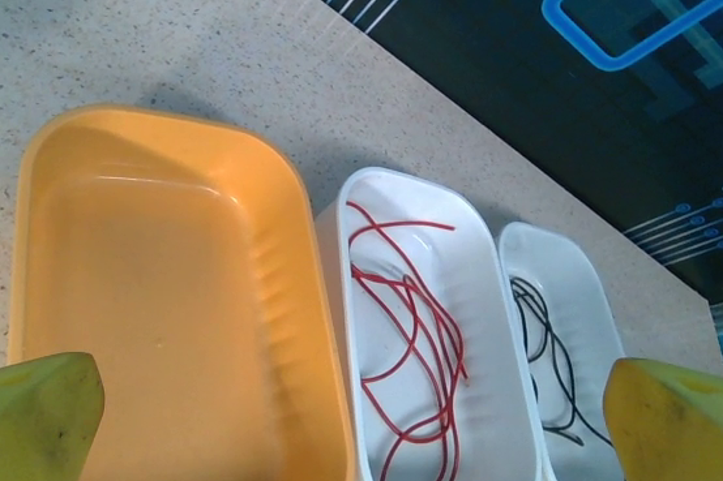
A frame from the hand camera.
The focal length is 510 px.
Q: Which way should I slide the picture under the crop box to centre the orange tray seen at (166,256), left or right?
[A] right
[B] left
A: [A] right
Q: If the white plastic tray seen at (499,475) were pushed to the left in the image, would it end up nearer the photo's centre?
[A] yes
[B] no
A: [A] yes
